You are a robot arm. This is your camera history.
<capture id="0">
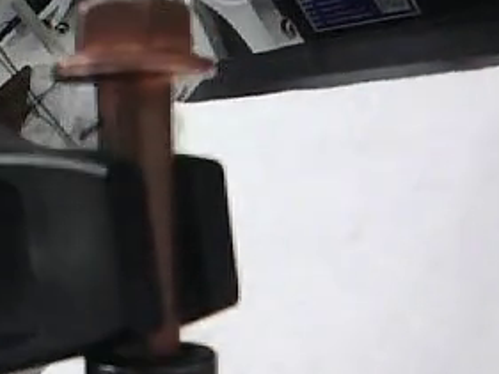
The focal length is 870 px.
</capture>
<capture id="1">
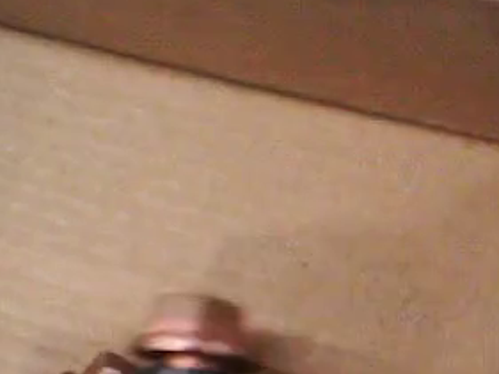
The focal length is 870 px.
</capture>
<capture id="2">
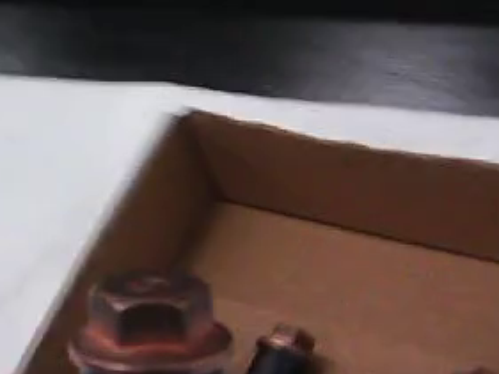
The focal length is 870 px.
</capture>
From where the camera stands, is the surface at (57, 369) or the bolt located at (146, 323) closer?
the bolt located at (146, 323)
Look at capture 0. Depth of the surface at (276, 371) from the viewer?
464 mm
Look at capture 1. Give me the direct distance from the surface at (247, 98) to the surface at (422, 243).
40 mm
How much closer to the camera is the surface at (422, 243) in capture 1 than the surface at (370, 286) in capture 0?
323 mm
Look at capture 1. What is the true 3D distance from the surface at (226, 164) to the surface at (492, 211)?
47 mm
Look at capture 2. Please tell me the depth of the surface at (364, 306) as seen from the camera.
340 mm
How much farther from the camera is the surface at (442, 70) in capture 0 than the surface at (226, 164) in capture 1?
489 mm
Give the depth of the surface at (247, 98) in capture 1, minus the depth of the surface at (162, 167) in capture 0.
54 mm
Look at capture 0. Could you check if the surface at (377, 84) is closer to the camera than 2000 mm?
yes
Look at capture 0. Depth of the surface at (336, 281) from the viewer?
499 mm
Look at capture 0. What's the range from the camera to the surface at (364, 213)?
537 mm
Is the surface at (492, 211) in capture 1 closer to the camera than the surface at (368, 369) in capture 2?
yes
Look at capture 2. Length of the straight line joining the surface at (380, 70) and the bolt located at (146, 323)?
369 mm
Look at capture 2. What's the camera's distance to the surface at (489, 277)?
332 mm
